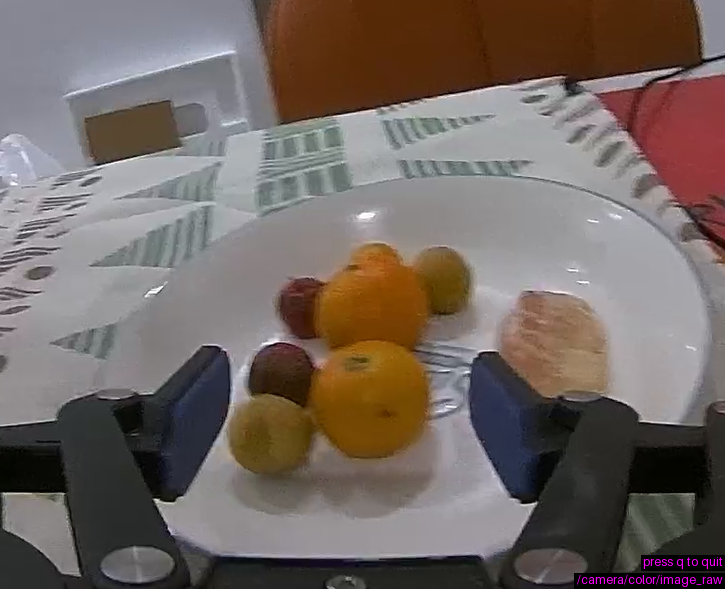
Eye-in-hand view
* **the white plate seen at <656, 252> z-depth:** 9.3 in
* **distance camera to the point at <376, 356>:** 8.7 in
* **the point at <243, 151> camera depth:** 19.3 in
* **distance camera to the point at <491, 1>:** 28.7 in
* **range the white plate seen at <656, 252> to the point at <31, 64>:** 70.0 in
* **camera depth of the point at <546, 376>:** 8.6 in
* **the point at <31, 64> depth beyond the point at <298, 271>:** 51.6 in
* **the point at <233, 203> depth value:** 16.5 in
